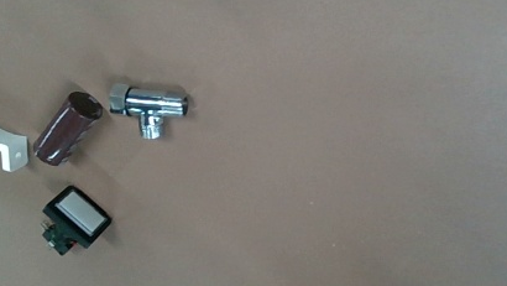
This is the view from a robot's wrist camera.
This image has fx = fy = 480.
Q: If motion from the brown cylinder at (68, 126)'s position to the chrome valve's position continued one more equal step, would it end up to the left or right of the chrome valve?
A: Right
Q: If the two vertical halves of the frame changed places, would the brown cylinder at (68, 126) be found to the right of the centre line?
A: Yes
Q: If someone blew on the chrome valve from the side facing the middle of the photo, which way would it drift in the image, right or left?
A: Left
